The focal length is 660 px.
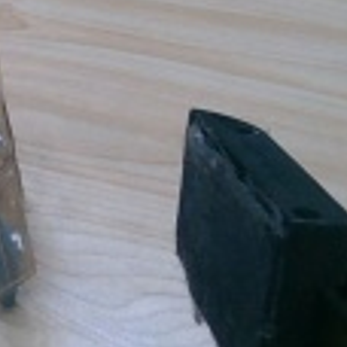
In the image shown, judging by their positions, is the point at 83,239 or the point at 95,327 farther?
the point at 83,239

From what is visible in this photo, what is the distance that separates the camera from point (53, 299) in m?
0.236

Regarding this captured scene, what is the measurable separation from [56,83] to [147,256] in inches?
4.31

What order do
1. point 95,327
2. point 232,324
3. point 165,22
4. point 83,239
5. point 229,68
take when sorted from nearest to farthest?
point 232,324 < point 95,327 < point 83,239 < point 229,68 < point 165,22

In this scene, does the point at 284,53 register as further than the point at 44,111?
Yes

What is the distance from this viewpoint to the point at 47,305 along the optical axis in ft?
0.769

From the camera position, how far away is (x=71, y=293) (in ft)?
0.781

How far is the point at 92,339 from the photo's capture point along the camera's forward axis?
8.91 inches

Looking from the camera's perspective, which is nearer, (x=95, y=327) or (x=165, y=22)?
(x=95, y=327)

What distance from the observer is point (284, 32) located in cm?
34.0

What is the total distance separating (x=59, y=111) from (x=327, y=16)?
14.3 cm

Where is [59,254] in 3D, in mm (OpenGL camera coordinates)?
(-43, -31, -249)

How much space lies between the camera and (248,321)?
84 millimetres

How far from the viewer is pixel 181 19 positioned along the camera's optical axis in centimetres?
34.9

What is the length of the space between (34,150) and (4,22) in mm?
103

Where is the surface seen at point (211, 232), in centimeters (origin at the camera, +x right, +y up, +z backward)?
(0.5, -0.8, -9.4)

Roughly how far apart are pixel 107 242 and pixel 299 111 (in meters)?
0.106

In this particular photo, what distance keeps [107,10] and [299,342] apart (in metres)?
0.299

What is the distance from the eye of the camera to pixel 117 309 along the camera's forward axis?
0.769 feet

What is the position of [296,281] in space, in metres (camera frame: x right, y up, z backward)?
(0.013, -0.012, -0.079)

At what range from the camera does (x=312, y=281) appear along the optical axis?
79 mm

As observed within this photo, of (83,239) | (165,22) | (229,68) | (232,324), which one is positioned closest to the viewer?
(232,324)
